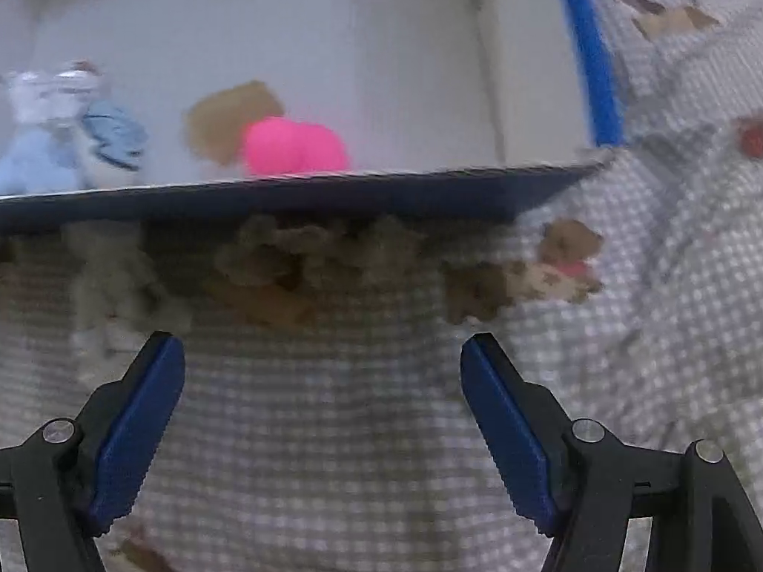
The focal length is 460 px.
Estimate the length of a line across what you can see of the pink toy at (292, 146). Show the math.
True size ≈ 4.8 cm
Opposite edges: (240, 148), (345, 145)
Size in the image = √((345 - 240)² + (148 - 145)²) = 105 px
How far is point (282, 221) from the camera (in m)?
0.166
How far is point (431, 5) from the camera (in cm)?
22.2
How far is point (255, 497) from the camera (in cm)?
15.0
